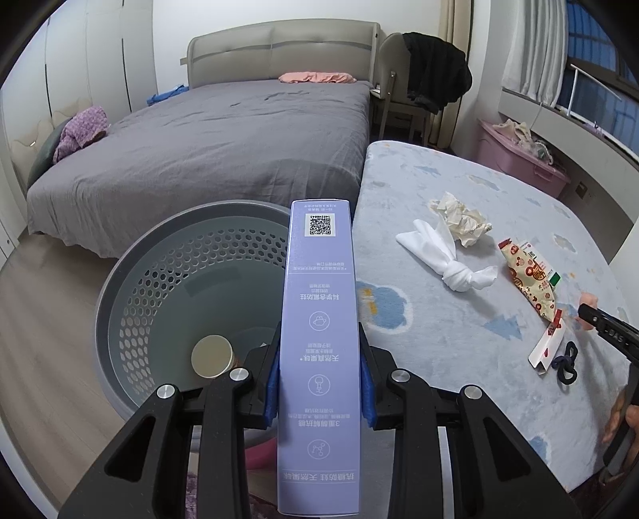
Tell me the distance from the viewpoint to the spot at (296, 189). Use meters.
0.339 m

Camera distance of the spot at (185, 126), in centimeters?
53.8 cm

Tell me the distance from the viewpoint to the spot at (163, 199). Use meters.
0.379 m

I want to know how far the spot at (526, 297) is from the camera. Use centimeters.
22.2 cm

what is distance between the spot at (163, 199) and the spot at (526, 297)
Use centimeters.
59.4 cm

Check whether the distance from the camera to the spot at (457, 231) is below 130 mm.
no

